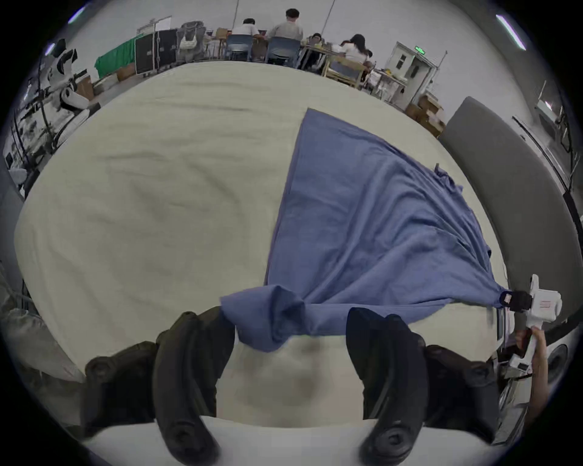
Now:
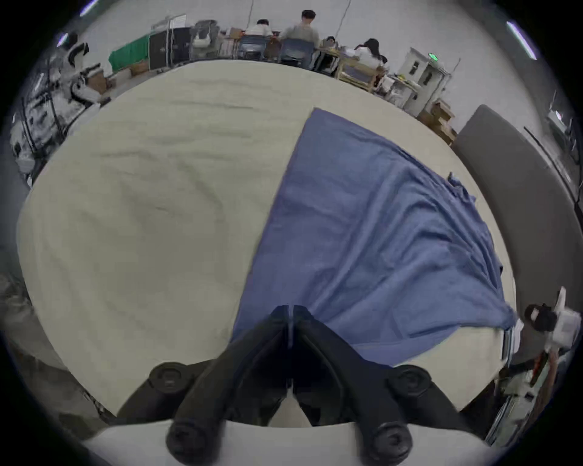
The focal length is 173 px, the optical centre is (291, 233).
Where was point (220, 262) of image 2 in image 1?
[241, 250]
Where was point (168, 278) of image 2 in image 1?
[192, 268]
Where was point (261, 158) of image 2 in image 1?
[266, 157]
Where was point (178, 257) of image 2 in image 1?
[200, 248]
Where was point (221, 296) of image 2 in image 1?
[245, 280]
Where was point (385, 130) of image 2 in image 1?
[374, 127]
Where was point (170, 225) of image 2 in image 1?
[188, 220]
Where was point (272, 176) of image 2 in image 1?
[278, 172]
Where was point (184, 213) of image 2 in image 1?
[201, 208]
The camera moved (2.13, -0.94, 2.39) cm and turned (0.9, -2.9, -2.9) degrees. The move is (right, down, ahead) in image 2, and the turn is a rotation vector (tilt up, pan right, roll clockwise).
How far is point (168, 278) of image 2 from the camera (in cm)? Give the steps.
In image 1: (192, 268)
Lens distortion: too large to triangulate
Depth ≈ 12.8 cm
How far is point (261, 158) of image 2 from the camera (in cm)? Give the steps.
In image 1: (266, 157)
Lens distortion: too large to triangulate
Depth ≈ 21.8 cm
